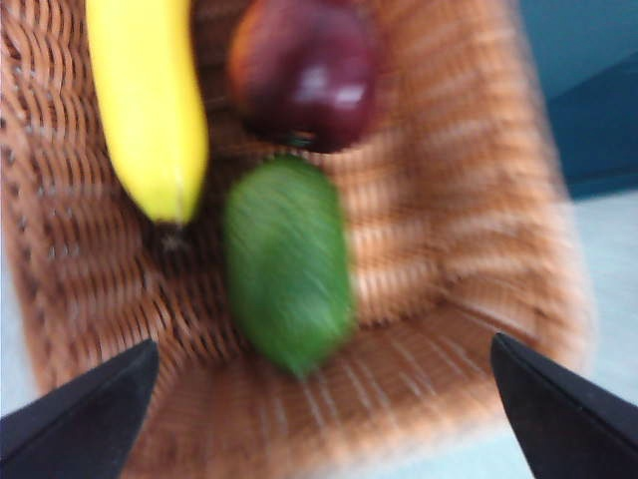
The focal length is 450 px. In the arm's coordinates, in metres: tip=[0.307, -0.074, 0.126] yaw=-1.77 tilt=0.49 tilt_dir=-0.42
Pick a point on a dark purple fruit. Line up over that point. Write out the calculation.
Dark purple fruit: pixel (304, 70)
Spot straight below the gripper: (315, 335)
Gap right in the picture ≈ -0.005 m
Gap up in the picture ≈ 0.096 m
Picture right, in the arm's axes = (cos(yaw), sin(yaw)) = (cos(-1.77), sin(-1.77)) = (-0.198, -0.980)
Picture up, in the arm's axes = (-sin(yaw), cos(yaw)) = (0.980, -0.198)
Move = gap right × picture right + gap up × picture up = -0.005 × (-0.198, -0.980) + 0.096 × (0.980, -0.198) = (0.095, -0.014) m
New position = tip + move = (0.307, -0.074) + (0.095, -0.014) = (0.402, -0.088) m
Length of the move = √(0.095² + (-0.014)²) = 0.096 m
Lined up already (within 0.02 m)? 0.096 ≥ 0.02, so no
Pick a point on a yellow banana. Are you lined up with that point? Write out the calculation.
Yellow banana: pixel (150, 101)
Spot straight below the gripper: (315, 335)
Gap right in the picture ≈ -0.062 m
Gap up in the picture ≈ 0.089 m
Picture right, in the arm's axes = (cos(yaw), sin(yaw)) = (cos(-1.77), sin(-1.77)) = (-0.198, -0.980)
Picture up, in the arm's axes = (-sin(yaw), cos(yaw)) = (0.980, -0.198)
Move = gap right × picture right + gap up × picture up = -0.062 × (-0.198, -0.980) + 0.089 × (0.980, -0.198) = (0.099, 0.043) m
New position = tip + move = (0.307, -0.074) + (0.099, 0.043) = (0.406, -0.031) m
Length of the move = √(0.099² + 0.043²) = 0.108 m
Lined up (within 0.02 m)? 0.108 ≥ 0.02, so no
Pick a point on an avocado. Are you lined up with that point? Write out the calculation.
Avocado: pixel (288, 263)
Spot straight below the gripper: (315, 335)
Gap right in the picture ≈ -0.010 m
Gap up in the picture ≈ 0.026 m
Picture right, in the arm's axes = (cos(yaw), sin(yaw)) = (cos(-1.77), sin(-1.77)) = (-0.198, -0.980)
Picture up, in the arm's axes = (-sin(yaw), cos(yaw)) = (0.980, -0.198)
Move = gap right × picture right + gap up × picture up = -0.010 × (-0.198, -0.980) + 0.026 × (0.980, -0.198) = (0.027, 0.005) m
New position = tip + move = (0.307, -0.074) + (0.027, 0.005) = (0.334, -0.069) m
Length of the move = √(0.027² + 0.005²) = 0.027 m
Lined up (within 0.02 m)? 0.027 ≥ 0.02, so no
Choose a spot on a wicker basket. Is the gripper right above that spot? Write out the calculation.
Wicker basket: pixel (449, 201)
Spot straight below the gripper: (315, 335)
Gap right in the picture ≈ 0.063 m
Gap up in the picture ≈ 0.057 m
Picture right, in the arm's axes = (cos(yaw), sin(yaw)) = (cos(-1.77), sin(-1.77)) = (-0.198, -0.980)
Picture up, in the arm's axes = (-sin(yaw), cos(yaw)) = (0.980, -0.198)
Move = gap right × picture right + gap up × picture up = 0.063 × (-0.198, -0.980) + 0.057 × (0.980, -0.198) = (0.043, -0.073) m
New position = tip + move = (0.307, -0.074) + (0.043, -0.073) = (0.350, -0.147) m
Length of the move = √(0.043² + (-0.073)²) = 0.085 m
Lined up (within 0.02 m)? 0.085 ≥ 0.02, so no
